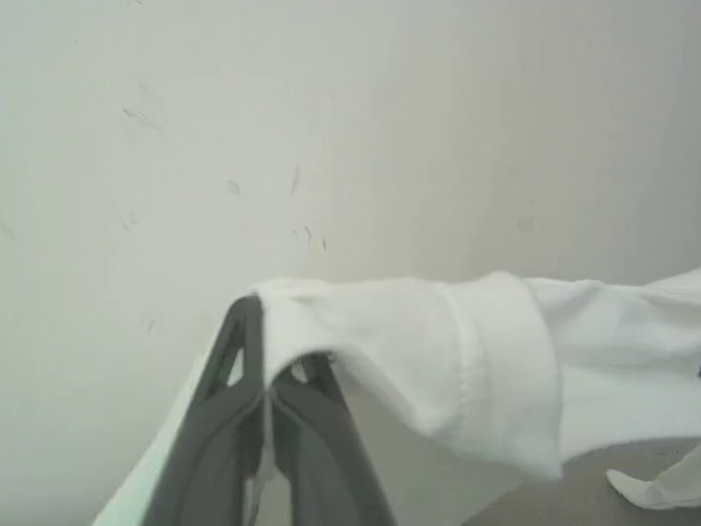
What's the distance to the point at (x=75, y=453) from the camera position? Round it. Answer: Close to 20 inches.
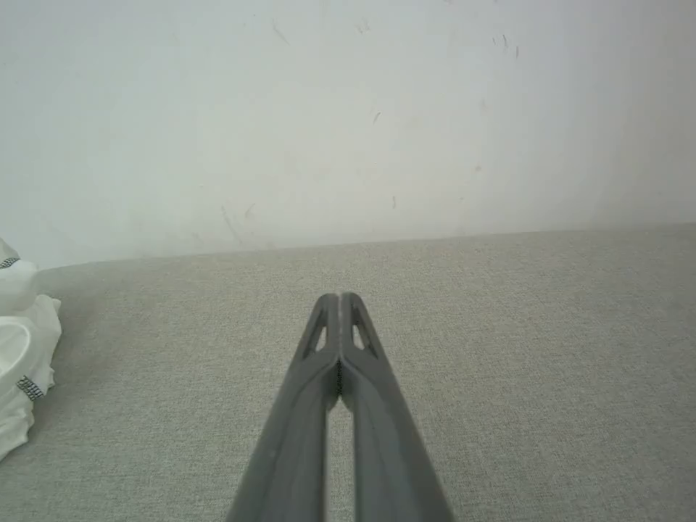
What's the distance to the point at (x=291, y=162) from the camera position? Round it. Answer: Close to 20 inches.
